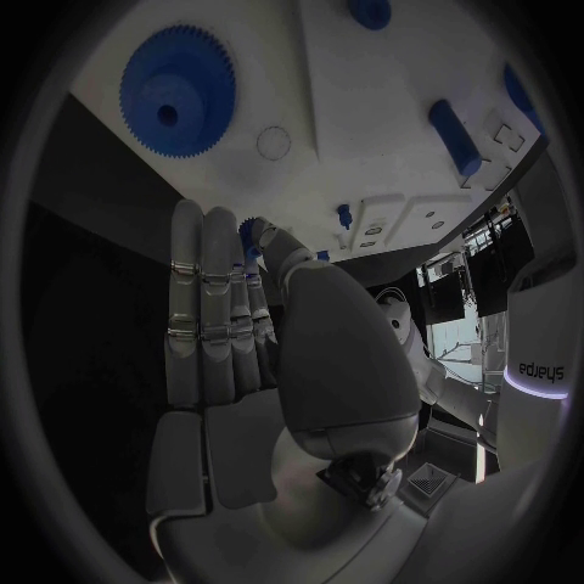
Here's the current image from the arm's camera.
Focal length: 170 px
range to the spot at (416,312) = 125.0 centimetres.
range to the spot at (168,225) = 14.9 centimetres.
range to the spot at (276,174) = 11.8 centimetres.
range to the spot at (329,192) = 14.3 centimetres.
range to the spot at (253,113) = 7.2 centimetres.
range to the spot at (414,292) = 128.8 centimetres.
